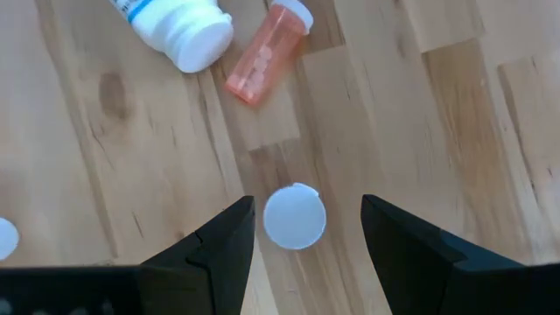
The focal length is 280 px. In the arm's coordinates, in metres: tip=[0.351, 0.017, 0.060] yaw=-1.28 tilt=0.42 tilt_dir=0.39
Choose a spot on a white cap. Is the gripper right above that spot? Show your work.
White cap: at (294, 219)
Where the gripper would land: (312, 203)
Gap right in the picture ≈ -0.007 m
Gap up in the picture ≈ -0.006 m
Picture right, in the arm's axes = (cos(yaw), sin(yaw)) = (cos(-1.28), sin(-1.28)) = (0.287, -0.958)
Picture up, in the arm's axes = (-sin(yaw), cos(yaw)) = (0.958, 0.287)
Move = gap right * picture right + gap up * picture up = -0.007 * (0.287, -0.958) + (-0.006) * (0.958, 0.287) = (-0.008, 0.005) m
New position = tip + move = (0.351, 0.017) + (-0.008, 0.005) = (0.343, 0.022) m
Length of the move = sqrt((-0.008)^2 + 0.005^2) = 0.009 m
Lined up (within 0.02 m)? 0.009 < 0.02, so yes
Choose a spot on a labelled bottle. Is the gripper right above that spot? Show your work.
Labelled bottle: at (286, 24)
Where the gripper would land: (312, 203)
Gap right in the picture ≈ -0.012 m
Gap up in the picture ≈ 0.099 m
Picture right, in the arm's axes = (cos(yaw), sin(yaw)) = (cos(-1.28), sin(-1.28)) = (0.287, -0.958)
Picture up, in the arm's axes = (-sin(yaw), cos(yaw)) = (0.958, 0.287)
Move = gap right * picture right + gap up * picture up = -0.012 * (0.287, -0.958) + 0.099 * (0.958, 0.287) = (0.091, 0.040) m
New position = tip + move = (0.351, 0.017) + (0.091, 0.040) = (0.442, 0.057) m
Length of the move = sqrt(0.091^2 + 0.040^2) = 0.099 m
Lined up (within 0.02 m)? 0.099 >= 0.02, so no
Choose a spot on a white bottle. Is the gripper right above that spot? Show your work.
White bottle: at (184, 26)
Where the gripper would land: (312, 203)
Gap right in the picture ≈ -0.064 m
Gap up in the picture ≈ 0.088 m
Picture right, in the arm's axes = (cos(yaw), sin(yaw)) = (cos(-1.28), sin(-1.28)) = (0.287, -0.958)
Picture up, in the arm's axes = (-sin(yaw), cos(yaw)) = (0.958, 0.287)
Move = gap right * picture right + gap up * picture up = -0.064 * (0.287, -0.958) + 0.088 * (0.958, 0.287) = (0.066, 0.087) m
New position = tip + move = (0.351, 0.017) + (0.066, 0.087) = (0.417, 0.104) m
Length of the move = sqrt(0.066^2 + 0.087^2) = 0.109 m
Lined up (within 0.02 m)? 0.109 >= 0.02, so no
